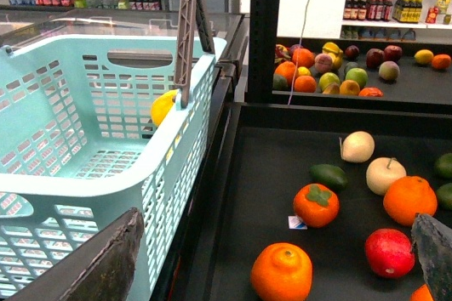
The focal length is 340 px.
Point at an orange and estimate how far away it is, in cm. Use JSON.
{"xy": [281, 275], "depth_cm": 47.3}
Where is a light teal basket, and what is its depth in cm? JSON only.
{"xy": [70, 164], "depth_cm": 53.5}
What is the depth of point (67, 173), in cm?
52.1
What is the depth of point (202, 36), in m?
0.376
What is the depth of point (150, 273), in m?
0.314
